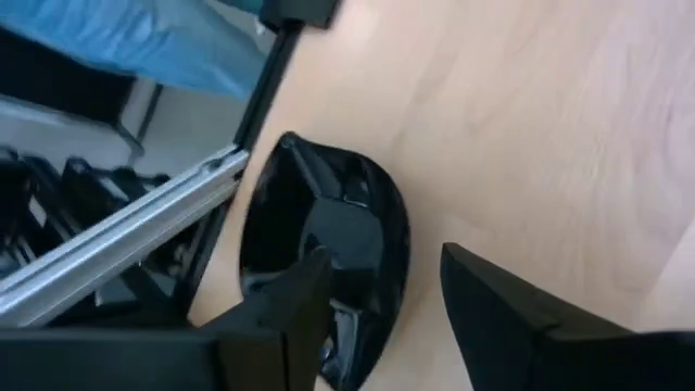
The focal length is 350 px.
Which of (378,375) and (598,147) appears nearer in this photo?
(598,147)

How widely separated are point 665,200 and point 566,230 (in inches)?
1.15

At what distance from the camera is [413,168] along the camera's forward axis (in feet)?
0.515

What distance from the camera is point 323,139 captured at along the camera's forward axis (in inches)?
7.28

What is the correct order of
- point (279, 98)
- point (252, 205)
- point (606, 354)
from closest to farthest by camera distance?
point (606, 354) < point (252, 205) < point (279, 98)

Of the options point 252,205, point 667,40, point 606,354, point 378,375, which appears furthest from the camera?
point 252,205

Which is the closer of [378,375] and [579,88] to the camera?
[579,88]

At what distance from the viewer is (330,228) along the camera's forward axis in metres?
0.164

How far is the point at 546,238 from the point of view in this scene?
0.127m

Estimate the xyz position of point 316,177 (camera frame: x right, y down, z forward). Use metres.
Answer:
(-0.015, -0.009, 0.165)

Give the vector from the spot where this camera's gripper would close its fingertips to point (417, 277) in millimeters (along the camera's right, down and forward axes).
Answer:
(19, 16, 41)

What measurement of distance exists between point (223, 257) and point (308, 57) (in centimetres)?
12.9

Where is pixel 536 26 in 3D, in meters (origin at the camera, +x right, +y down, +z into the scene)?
(0.074, -0.068, 0.138)

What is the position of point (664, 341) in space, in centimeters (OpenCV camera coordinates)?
(3.4, 1.6, 3.8)

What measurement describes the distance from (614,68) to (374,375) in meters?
0.152

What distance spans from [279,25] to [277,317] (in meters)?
0.190

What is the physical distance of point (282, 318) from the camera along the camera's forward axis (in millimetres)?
61

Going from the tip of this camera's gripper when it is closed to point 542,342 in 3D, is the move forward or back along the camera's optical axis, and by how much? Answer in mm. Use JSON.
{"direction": "back", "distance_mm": 52}

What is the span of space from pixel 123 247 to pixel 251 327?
0.156m

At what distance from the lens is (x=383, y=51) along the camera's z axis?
172mm

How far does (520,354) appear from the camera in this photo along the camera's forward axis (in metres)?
0.064

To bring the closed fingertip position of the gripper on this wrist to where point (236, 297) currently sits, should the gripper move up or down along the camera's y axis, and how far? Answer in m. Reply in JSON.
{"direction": "down", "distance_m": 0.040}

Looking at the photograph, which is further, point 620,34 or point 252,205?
point 252,205

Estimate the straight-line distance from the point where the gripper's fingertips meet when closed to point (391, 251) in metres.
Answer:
0.036

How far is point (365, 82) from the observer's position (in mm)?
176

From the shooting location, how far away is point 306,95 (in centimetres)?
19.4

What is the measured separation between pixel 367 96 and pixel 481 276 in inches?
4.66
